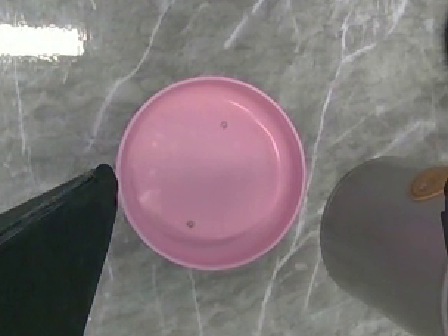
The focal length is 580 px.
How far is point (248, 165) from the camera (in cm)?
36.2
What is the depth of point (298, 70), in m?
0.386
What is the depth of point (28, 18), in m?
0.320
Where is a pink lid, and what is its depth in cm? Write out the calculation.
Location: (210, 171)
Edges: (196, 79), (227, 268)
Apparent span = sqrt((227 - 196)**2 + (268 - 79)**2) = 192 px
Physical span ~ 11.3 cm
Distance from the camera = focal length * physical span / apparent span = 580 * 11.3 / 192 = 34.1 cm
